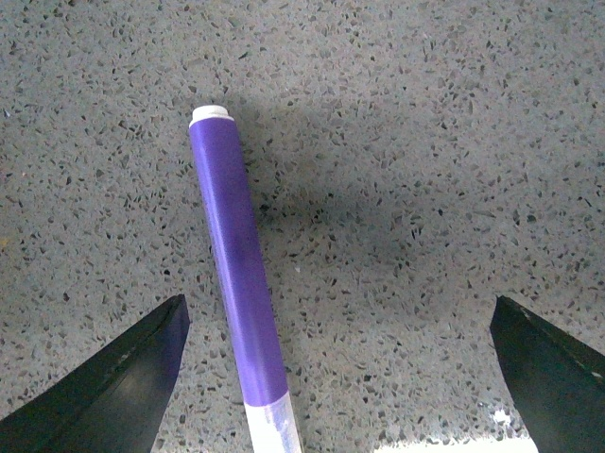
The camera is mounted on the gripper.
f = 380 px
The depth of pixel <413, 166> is 14 cm.
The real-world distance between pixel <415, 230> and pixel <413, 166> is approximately 2 cm.
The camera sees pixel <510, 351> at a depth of 9 cm.
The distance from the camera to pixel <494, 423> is 13 cm.
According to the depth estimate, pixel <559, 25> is 14 cm from the camera.
